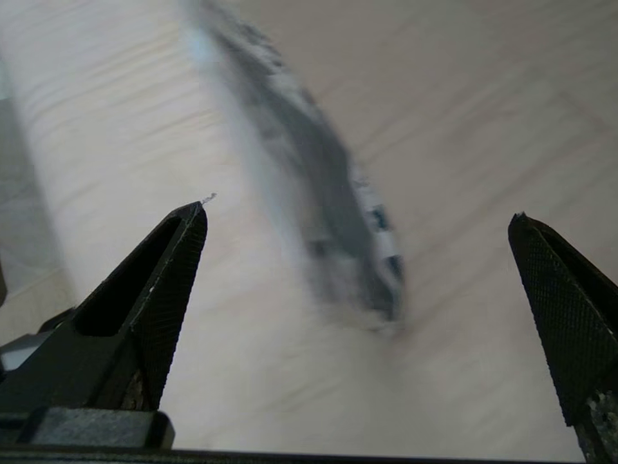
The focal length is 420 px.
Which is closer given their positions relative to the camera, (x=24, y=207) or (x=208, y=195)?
(x=208, y=195)

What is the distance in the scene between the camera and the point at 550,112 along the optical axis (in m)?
0.190

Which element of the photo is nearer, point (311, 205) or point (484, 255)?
point (484, 255)

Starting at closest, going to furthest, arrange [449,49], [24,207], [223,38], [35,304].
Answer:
[449,49] < [223,38] < [35,304] < [24,207]

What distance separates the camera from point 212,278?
18.6 centimetres

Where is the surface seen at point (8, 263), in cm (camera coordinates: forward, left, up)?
(127.4, 90.0, -9.6)

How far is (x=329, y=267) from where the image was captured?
0.177 m

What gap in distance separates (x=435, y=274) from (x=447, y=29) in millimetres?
145

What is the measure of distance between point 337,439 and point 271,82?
0.596ft

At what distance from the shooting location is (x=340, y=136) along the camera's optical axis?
8.15 inches

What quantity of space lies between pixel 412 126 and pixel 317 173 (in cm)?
5.2

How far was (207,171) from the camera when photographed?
8.36 inches

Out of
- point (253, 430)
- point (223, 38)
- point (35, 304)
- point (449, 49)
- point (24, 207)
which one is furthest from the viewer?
point (24, 207)

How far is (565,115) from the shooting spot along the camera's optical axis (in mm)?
188

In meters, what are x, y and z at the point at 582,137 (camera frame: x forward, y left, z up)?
(0.181, -0.124, 0.043)

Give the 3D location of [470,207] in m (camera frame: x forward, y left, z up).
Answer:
(0.177, -0.071, 0.011)

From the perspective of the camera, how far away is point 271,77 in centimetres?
23.4

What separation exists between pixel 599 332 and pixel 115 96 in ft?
0.853

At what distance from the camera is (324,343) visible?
0.537ft

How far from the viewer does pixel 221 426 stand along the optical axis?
0.517 feet

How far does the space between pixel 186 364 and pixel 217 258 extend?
47 millimetres

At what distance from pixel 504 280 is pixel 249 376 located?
10.7cm

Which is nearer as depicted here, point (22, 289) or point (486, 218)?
point (486, 218)
